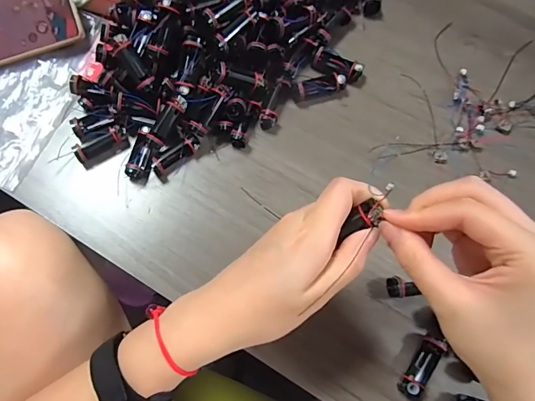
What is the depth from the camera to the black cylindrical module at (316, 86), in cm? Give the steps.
Edges: (292, 94), (346, 80)
Actual span across the view ≈ 5.2 cm
Span in pixels = √((346 − 292)² + (94 − 80)²) = 56 px
Focal length ≈ 410 px
Distance from the camera = focal length × actual span ÷ span in pixels = 410 × 5.2 ÷ 56 = 38.1 cm
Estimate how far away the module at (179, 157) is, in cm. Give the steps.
Edges: (155, 175), (197, 137)
Actual span across the view ≈ 5.2 cm
Span in pixels = √((197 − 155)² + (175 − 137)²) = 57 px
Distance from the camera = focal length × actual span ÷ span in pixels = 410 × 5.2 ÷ 57 = 37.4 cm
